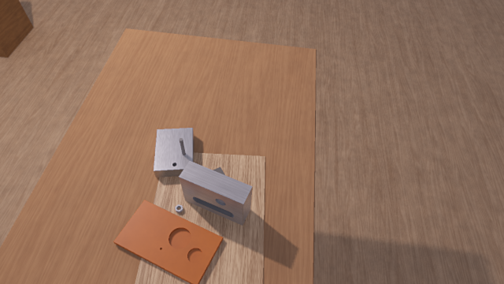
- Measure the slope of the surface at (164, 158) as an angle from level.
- About 0°.
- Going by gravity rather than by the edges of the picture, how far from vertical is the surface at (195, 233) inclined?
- About 90°.
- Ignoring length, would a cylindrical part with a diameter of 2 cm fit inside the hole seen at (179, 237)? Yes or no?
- Yes.
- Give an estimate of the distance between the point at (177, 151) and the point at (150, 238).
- About 18 cm.
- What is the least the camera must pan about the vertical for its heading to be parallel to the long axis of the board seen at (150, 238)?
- About 68°.
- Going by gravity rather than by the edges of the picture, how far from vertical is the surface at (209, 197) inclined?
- About 2°.
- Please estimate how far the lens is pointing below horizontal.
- About 53°.
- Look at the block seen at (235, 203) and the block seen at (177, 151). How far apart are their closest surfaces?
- About 2 cm.
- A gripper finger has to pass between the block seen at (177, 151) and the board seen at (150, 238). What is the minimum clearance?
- About 5 cm.
